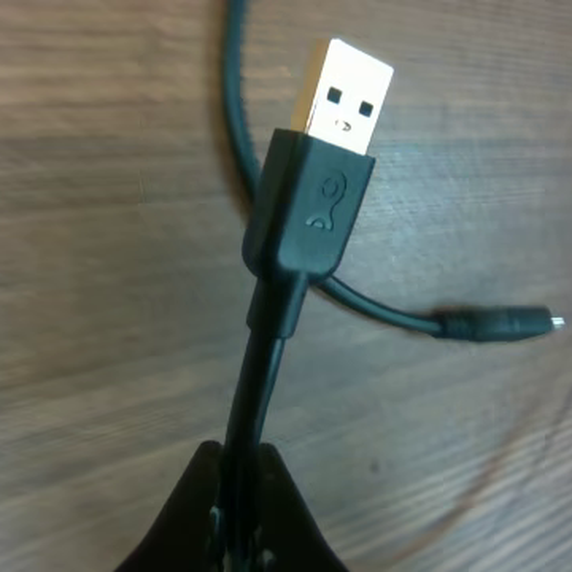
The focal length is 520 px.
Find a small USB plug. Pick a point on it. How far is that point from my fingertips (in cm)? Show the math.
Where the fingertips would meet: at (235, 469), depth: about 9.5 cm
Small USB plug: at (347, 78), depth: about 7.4 cm
Ahead = object depth - fingertip depth = 7.4 - 9.5 = -2.1 cm
Right of the fingertips: about 1.6 cm
Down from the fingertips: about -6.4 cm
Distance = sqrt(ahead^2 + right^2 + down^2) = sqrt((-2.1)^2 + 1.6^2 + (-6.4)^2) = 6.9 cm
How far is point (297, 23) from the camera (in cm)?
14.4
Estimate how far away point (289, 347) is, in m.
0.155
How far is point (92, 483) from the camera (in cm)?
13.1
